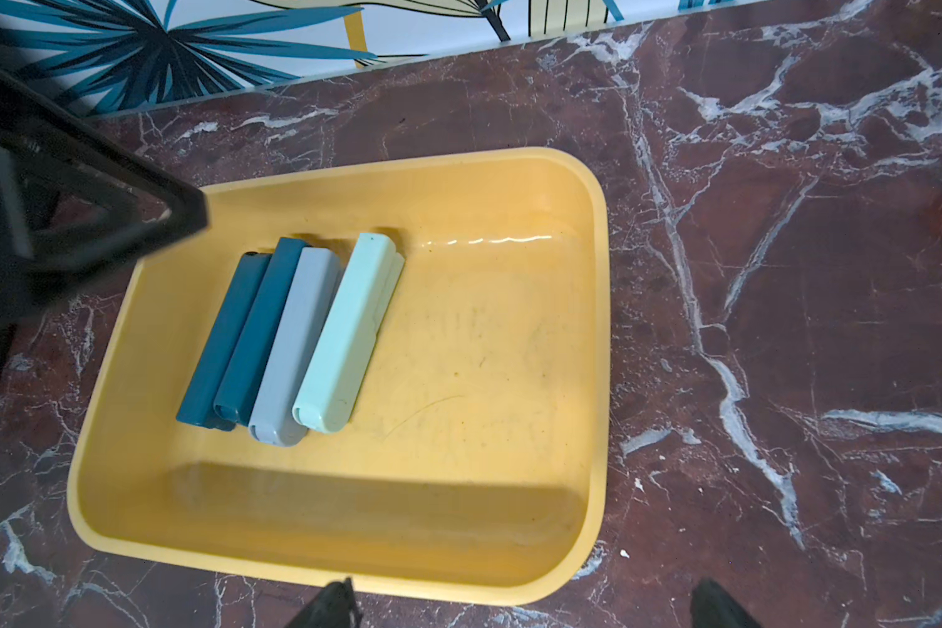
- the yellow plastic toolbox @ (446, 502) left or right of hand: Left.
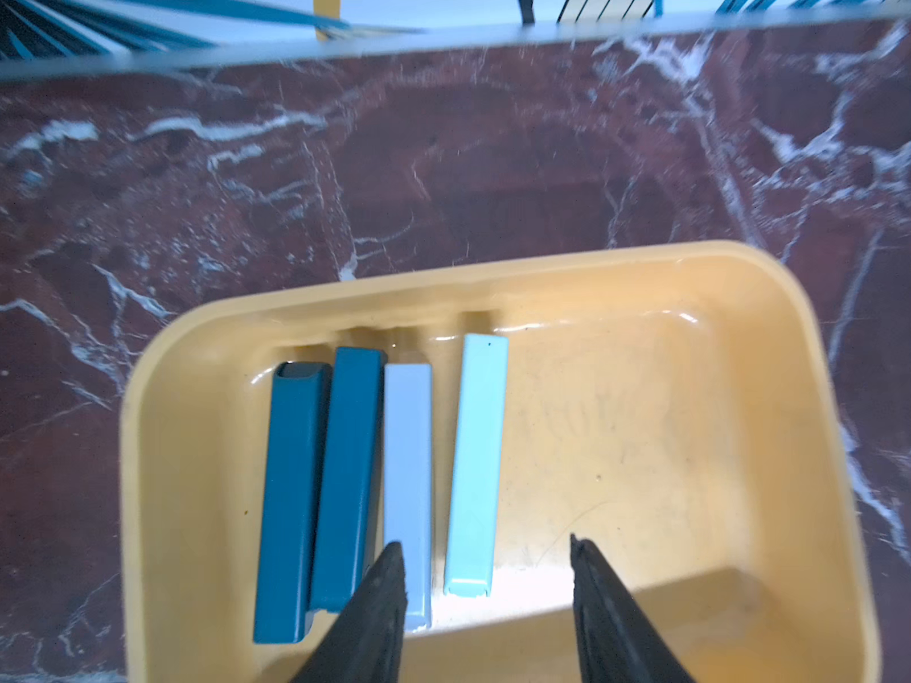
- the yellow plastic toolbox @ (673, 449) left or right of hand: Right.
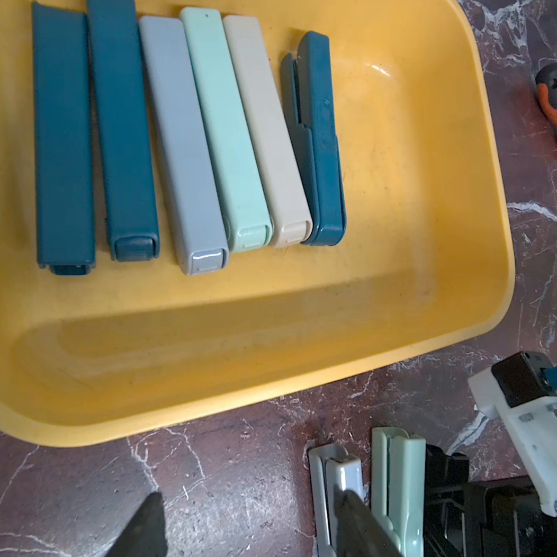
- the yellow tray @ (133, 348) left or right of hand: Left.
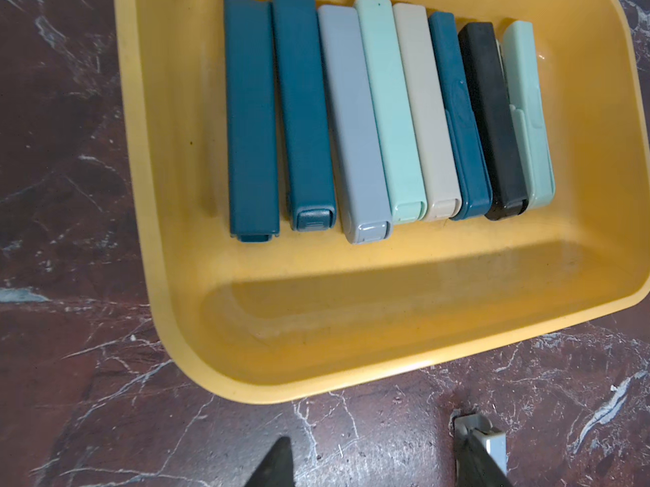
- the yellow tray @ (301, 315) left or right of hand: Left.
